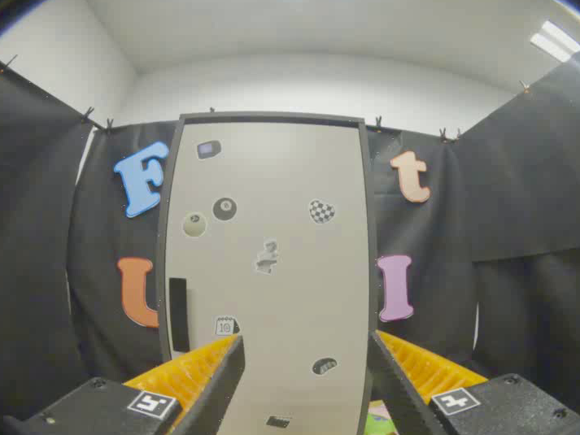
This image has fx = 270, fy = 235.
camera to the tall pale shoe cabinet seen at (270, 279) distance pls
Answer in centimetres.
42.1 cm.

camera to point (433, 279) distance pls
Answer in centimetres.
99.3 cm.

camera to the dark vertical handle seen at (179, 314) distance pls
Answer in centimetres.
38.3 cm.

